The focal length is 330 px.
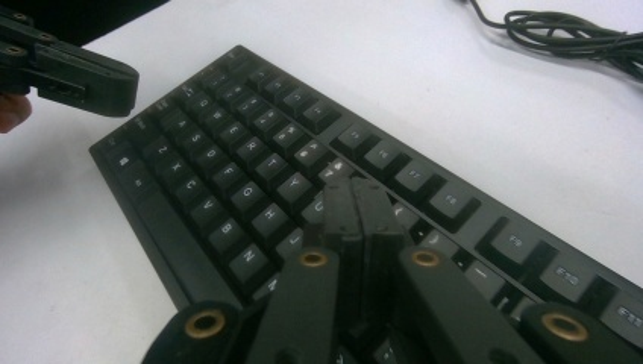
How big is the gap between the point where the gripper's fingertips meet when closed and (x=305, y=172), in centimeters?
5.6

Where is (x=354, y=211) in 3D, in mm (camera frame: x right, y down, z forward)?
(9, 8, 86)

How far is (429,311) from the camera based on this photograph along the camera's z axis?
55 mm

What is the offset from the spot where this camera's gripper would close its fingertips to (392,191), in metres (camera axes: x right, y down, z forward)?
(0.023, -0.002, 0.037)

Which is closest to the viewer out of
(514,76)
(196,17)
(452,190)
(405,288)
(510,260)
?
(405,288)

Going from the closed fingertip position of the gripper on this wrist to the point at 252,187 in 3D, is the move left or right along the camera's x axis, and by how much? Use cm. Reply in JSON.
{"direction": "left", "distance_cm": 4.3}

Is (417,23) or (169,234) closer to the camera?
(169,234)

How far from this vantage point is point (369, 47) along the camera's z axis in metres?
0.25

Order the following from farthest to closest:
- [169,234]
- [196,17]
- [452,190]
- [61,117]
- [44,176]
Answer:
[196,17] > [61,117] > [44,176] > [169,234] > [452,190]

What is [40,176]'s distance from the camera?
0.750 feet

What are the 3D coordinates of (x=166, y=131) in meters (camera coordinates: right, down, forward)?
(-0.096, -0.032, 0.204)

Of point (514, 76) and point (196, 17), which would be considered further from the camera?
point (196, 17)

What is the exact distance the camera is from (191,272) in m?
0.15

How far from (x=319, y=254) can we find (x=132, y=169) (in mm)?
164

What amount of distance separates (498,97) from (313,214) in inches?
5.35

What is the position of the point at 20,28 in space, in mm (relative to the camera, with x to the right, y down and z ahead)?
(-147, -75, 160)

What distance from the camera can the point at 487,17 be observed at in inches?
9.54

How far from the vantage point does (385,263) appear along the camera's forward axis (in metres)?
0.08

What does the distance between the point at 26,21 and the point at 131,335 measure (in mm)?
169

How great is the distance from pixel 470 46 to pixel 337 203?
197 mm

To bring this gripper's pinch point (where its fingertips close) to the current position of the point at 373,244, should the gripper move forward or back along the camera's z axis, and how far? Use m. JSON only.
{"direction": "back", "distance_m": 0.037}

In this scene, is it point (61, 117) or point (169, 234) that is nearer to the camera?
point (169, 234)

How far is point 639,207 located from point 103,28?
50.2cm

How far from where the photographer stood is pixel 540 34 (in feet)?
0.71

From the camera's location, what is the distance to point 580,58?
19.8 centimetres

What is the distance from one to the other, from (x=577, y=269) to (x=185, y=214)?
16.8cm

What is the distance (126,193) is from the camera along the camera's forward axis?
0.18m
